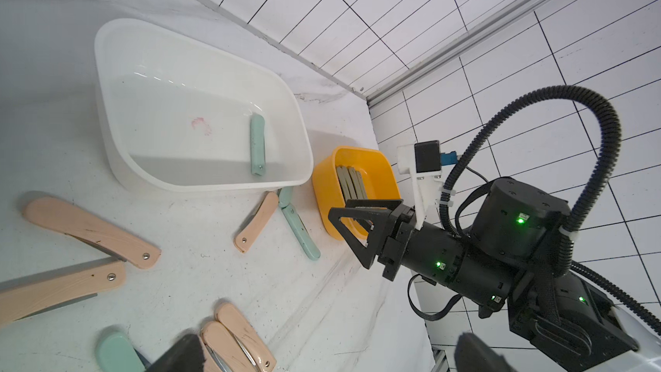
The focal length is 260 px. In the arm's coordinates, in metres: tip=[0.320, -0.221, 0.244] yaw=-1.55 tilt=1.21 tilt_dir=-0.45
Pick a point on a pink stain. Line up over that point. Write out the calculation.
Pink stain: at (197, 123)
Where the gripper would land: (123, 350)
Error right in the image ≈ 0.005 m
Error up in the image ≈ 0.237 m
Image right, in the arm's axes = (cos(yaw), sin(yaw)) = (cos(-1.55), sin(-1.55)) = (0.021, -1.000)
Image up, in the arm's axes = (-sin(yaw), cos(yaw)) = (1.000, 0.021)
Move = error right × image right + error up × image up = 0.005 × (0.021, -1.000) + 0.237 × (1.000, 0.021) = (0.237, 0.000) m
Goal = tip + move = (0.320, -0.221) + (0.237, 0.000) = (0.557, -0.221) m
Distance to move = √(0.237² + 0.000²) = 0.237 m
Lined up already (within 0.02 m)? 0.237 ≥ 0.02, so no
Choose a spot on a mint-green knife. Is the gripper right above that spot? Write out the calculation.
Mint-green knife: at (303, 241)
Where the gripper would land: (123, 350)
Error right in the image ≈ 0.202 m
Error up in the image ≈ 0.143 m
Image right, in the arm's axes = (cos(yaw), sin(yaw)) = (cos(-1.55), sin(-1.55)) = (0.021, -1.000)
Image up, in the arm's axes = (-sin(yaw), cos(yaw)) = (1.000, 0.021)
Move = error right × image right + error up × image up = 0.202 × (0.021, -1.000) + 0.143 × (1.000, 0.021) = (0.147, -0.199) m
Goal = tip + move = (0.320, -0.221) + (0.147, -0.199) = (0.467, -0.420) m
Distance to move = √(0.147² + (-0.199)²) = 0.247 m
Lined up (within 0.02 m)? 0.247 ≥ 0.02, so no
